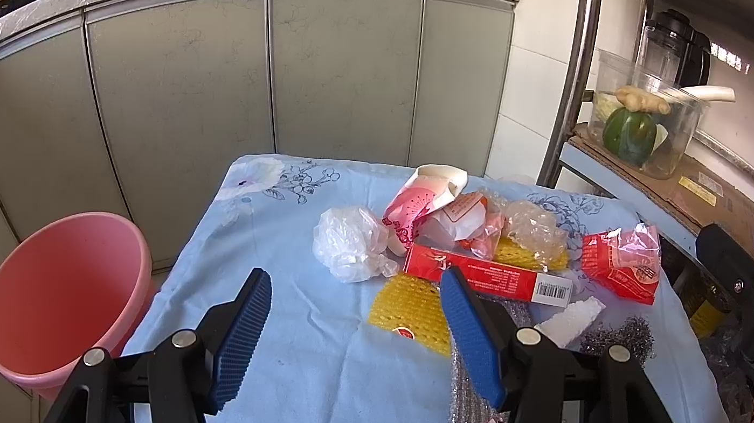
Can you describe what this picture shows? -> Two gripper arms with blue pads reach over a table with a blue floral cloth, where assorted wrappers, bags and packaging are piled near a pink bucket.
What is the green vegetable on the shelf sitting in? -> A clear plastic container
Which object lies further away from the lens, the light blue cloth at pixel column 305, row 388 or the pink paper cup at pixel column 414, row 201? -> I think the pink paper cup.
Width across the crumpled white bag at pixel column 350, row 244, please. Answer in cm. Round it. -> It measures about 6 centimetres.
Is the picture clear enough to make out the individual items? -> Yes, the scene is well lit and mostly in focus.
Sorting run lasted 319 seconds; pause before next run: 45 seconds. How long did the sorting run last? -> 319 seconds
